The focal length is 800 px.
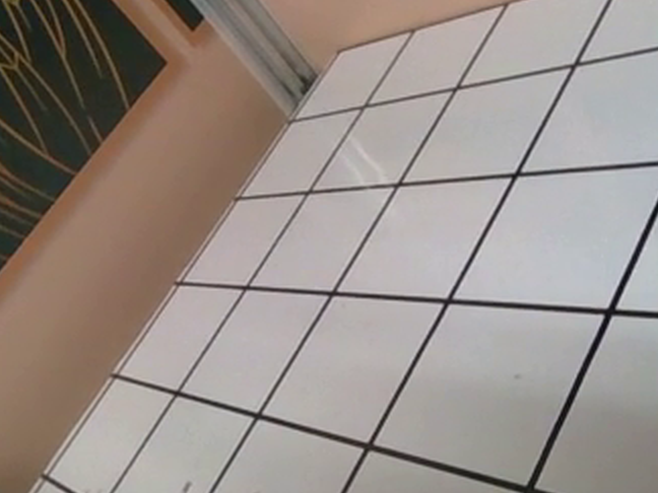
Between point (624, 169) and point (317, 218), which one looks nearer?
point (624, 169)

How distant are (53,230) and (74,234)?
2.0cm

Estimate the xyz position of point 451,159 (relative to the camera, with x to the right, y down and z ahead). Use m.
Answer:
(0.084, -0.060, 0.580)

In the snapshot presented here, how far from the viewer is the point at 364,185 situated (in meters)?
0.627

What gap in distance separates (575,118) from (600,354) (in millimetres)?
191

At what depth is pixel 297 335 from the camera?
0.546 meters

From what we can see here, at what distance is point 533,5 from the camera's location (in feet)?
2.167

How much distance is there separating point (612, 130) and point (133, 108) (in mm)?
451

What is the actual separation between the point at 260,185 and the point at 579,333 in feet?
1.285

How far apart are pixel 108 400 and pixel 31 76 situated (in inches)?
11.80

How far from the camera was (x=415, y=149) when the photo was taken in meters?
0.621

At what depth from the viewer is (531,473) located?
0.370m

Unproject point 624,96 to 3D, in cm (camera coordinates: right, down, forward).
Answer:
(17.7, -9.0, 51.5)

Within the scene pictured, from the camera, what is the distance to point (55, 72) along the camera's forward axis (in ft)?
2.356

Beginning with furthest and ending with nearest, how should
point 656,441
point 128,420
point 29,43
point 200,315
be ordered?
point 29,43 > point 200,315 > point 128,420 > point 656,441

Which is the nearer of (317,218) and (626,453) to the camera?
(626,453)

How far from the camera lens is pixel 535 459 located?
0.373 metres

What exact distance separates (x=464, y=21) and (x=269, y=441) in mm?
414

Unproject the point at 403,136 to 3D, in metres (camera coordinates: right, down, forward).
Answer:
(0.056, -0.085, 0.644)

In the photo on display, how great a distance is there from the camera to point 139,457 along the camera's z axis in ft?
1.836

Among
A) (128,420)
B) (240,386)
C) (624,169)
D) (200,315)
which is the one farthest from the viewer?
(200,315)

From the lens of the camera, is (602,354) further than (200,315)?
No

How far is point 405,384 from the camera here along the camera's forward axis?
0.454 metres
